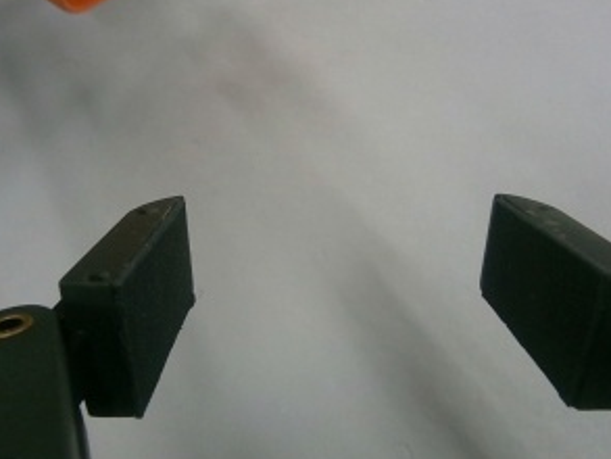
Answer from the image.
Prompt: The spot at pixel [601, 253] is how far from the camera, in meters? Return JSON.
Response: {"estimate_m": 0.076}

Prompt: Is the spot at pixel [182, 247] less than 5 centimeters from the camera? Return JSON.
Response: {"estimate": false}

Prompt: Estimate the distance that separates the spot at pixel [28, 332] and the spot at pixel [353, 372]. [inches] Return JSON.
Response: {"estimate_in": 4.0}

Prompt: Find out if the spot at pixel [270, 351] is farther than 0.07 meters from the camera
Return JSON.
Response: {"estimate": true}

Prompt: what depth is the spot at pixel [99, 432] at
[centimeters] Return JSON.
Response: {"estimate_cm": 15.2}

